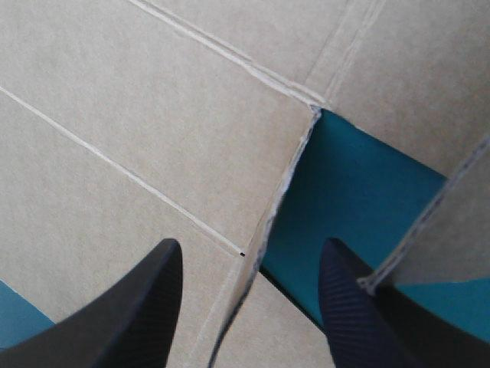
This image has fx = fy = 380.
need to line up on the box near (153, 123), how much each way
Left: 50 mm, up: 24 mm
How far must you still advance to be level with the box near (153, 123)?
93 mm
